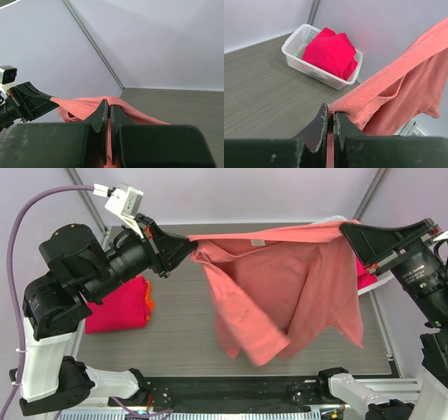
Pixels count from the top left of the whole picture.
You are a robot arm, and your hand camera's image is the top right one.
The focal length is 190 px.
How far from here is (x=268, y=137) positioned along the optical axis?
0.652 meters

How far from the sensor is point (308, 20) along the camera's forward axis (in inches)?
42.86

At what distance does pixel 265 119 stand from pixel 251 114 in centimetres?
5.3

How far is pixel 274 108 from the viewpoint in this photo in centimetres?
72.5

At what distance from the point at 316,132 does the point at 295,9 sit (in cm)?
97.5

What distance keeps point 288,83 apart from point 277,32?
32.3cm

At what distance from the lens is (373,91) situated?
0.145 meters

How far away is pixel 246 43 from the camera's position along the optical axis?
0.865 metres

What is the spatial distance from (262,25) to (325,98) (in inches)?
17.78

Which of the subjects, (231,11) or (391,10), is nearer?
(231,11)

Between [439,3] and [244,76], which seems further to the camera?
[244,76]

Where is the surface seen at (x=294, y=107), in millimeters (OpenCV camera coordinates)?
(-170, 96, 758)

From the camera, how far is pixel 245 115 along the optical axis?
670 mm

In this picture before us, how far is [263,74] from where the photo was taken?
80.3 cm

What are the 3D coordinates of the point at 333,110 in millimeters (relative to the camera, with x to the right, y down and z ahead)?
(-2, 18, 122)

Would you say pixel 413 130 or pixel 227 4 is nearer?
pixel 227 4

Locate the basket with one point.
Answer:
(294,54)

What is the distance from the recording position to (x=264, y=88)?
763 millimetres
